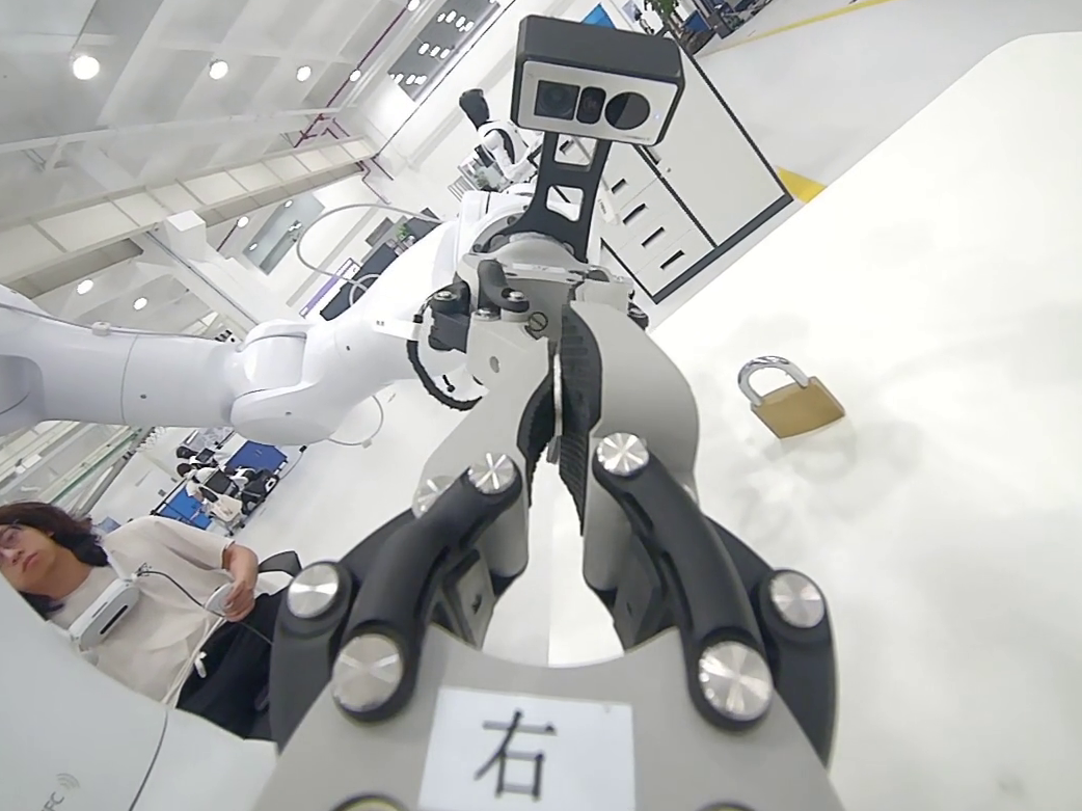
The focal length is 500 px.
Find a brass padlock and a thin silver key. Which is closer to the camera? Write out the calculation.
Brass padlock: at (792, 402), depth ≈ 30.6 cm
Thin silver key: at (557, 393), depth ≈ 11.4 cm
Comparison: 11.4 < 30.6
Answer: thin silver key
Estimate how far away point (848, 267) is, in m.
0.39
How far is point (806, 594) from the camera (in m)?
0.07
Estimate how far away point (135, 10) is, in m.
3.33
